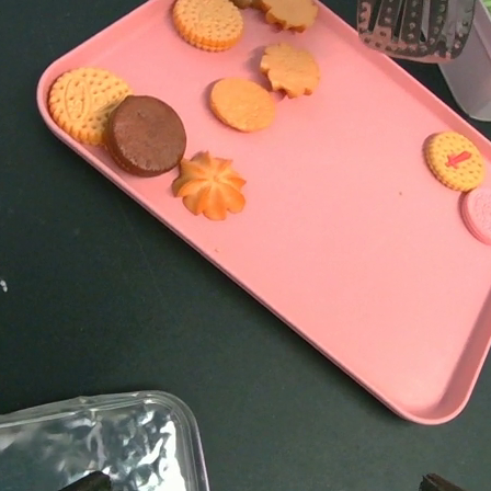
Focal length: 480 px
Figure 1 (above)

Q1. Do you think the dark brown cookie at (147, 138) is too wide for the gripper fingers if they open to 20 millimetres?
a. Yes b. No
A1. a

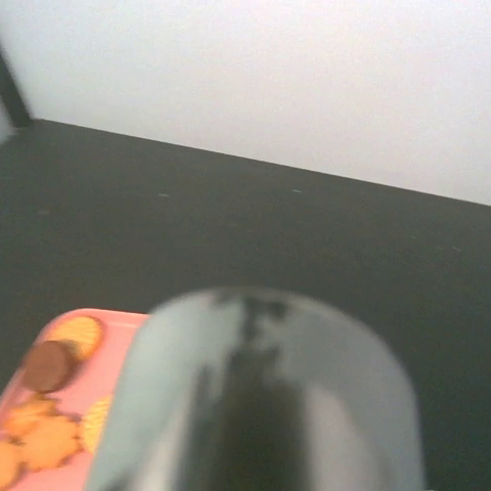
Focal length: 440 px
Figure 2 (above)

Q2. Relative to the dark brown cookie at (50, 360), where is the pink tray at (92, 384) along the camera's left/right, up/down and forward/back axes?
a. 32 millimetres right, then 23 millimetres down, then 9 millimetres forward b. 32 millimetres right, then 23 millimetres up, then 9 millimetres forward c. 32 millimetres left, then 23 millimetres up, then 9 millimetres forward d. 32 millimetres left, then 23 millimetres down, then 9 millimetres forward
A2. a

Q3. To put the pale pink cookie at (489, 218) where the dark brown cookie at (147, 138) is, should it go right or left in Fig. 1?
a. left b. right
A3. a

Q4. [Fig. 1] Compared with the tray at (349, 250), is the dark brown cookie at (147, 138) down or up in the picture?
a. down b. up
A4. b

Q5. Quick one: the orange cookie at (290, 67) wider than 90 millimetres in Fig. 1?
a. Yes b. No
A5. b

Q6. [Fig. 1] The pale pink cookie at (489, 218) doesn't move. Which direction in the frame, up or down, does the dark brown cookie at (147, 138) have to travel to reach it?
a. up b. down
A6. b

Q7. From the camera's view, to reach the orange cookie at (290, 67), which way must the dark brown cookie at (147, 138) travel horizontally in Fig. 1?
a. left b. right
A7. b

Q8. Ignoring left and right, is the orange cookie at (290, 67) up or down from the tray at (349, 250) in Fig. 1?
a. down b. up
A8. b

